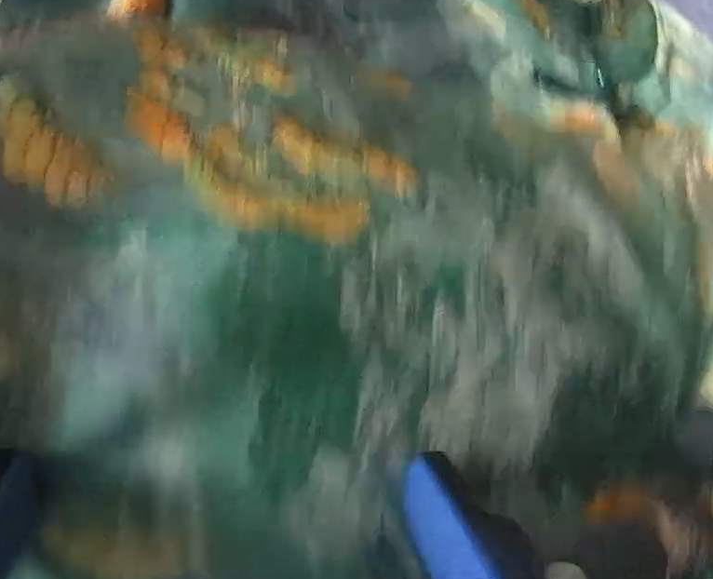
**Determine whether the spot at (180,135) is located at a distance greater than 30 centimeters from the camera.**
no

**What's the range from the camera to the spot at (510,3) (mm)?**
I'd say 215 millimeters.

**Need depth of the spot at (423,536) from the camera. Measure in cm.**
Maybe 10.1 centimeters.

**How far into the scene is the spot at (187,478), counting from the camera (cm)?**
Estimated at 9.7 centimeters.

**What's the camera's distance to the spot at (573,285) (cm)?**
It's about 13.9 centimeters away.

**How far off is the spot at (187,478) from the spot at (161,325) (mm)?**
It comes to 28 millimeters.

